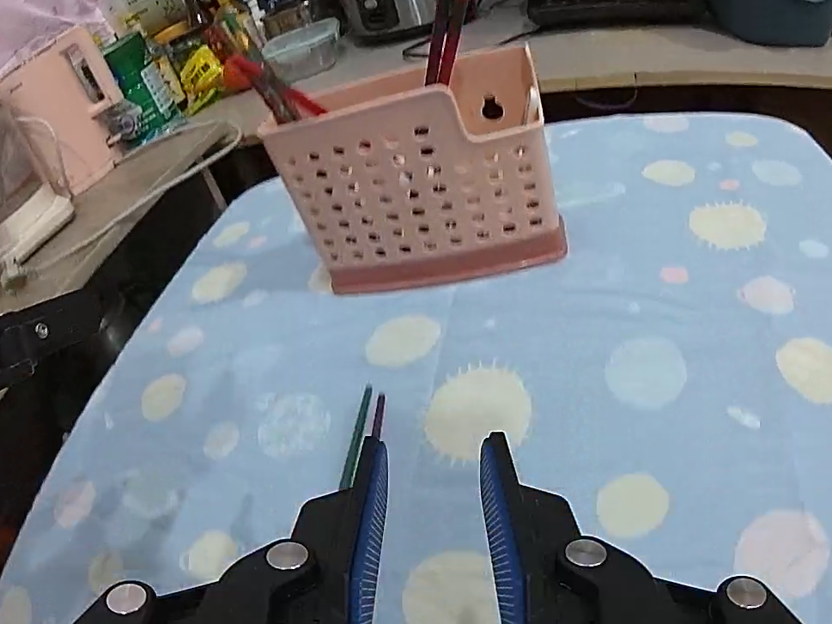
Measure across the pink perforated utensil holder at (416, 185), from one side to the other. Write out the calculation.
Real size ≈ 15.9 cm
Edges: (391, 73), (433, 284)
Apparent size = √((433 − 391)² + (284 − 73)²) = 215 px
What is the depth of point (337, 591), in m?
0.07
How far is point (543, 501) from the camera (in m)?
0.09
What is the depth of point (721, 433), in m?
0.24
